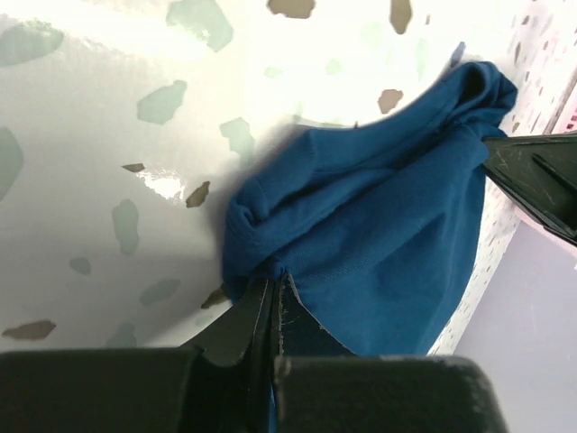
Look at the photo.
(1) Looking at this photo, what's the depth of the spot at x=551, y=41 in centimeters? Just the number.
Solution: 31.8
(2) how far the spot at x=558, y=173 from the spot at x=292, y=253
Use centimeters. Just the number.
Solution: 18.4
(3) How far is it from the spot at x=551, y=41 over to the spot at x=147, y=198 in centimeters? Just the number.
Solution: 38.4
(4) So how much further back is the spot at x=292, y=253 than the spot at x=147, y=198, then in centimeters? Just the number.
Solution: 4.4
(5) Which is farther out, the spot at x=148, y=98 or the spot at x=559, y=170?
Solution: spot at x=559, y=170
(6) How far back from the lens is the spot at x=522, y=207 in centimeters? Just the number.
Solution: 24.8
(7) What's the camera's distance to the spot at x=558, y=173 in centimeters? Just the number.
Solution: 21.7
